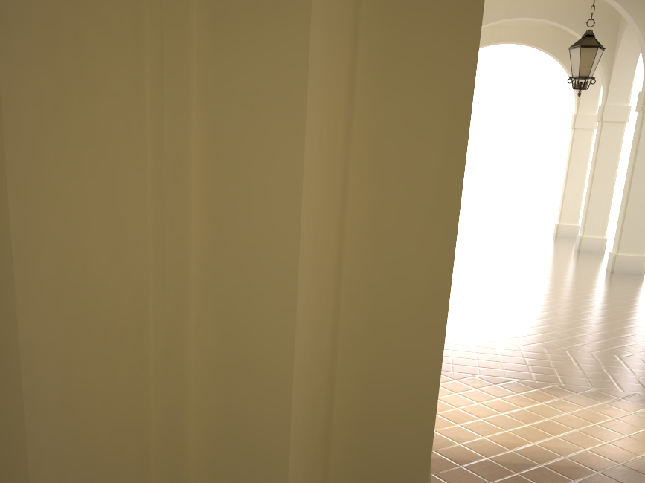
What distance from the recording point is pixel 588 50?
982cm

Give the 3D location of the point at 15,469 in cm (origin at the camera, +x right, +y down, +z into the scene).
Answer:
(-57, 42, 114)

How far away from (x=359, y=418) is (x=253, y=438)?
3.50 ft

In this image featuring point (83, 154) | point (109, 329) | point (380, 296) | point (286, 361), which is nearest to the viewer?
point (83, 154)

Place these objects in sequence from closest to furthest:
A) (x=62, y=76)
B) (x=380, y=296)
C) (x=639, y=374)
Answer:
(x=62, y=76) → (x=380, y=296) → (x=639, y=374)

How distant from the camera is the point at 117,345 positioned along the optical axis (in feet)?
4.85

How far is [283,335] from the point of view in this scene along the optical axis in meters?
1.83

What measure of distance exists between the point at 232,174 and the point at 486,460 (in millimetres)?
4103

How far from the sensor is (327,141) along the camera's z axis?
6.92 ft

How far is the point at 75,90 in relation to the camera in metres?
1.28

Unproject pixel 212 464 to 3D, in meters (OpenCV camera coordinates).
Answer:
(-0.34, 0.68, 1.91)

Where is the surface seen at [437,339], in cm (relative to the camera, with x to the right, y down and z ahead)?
(49, 42, 276)

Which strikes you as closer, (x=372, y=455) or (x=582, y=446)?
(x=372, y=455)

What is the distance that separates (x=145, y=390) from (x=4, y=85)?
85 cm

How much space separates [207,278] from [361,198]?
1061 mm

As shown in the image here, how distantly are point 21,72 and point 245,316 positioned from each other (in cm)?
92

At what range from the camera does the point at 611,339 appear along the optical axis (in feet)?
30.3

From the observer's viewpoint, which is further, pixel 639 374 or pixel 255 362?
pixel 639 374

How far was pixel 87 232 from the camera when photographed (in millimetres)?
1330

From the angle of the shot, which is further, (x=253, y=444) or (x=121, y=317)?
(x=253, y=444)

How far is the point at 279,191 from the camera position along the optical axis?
1.78 meters

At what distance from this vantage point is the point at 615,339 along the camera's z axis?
9203 millimetres

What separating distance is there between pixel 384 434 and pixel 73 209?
1.98 m
